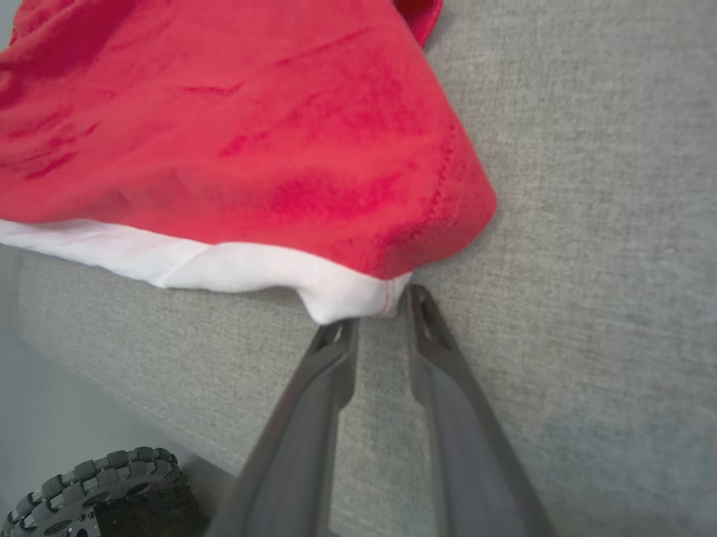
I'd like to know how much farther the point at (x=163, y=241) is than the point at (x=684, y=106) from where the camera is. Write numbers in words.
eight centimetres
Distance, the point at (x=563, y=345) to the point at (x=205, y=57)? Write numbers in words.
seventeen centimetres
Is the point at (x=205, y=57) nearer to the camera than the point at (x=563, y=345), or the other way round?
the point at (x=563, y=345)
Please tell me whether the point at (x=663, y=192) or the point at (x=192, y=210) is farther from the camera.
the point at (x=192, y=210)
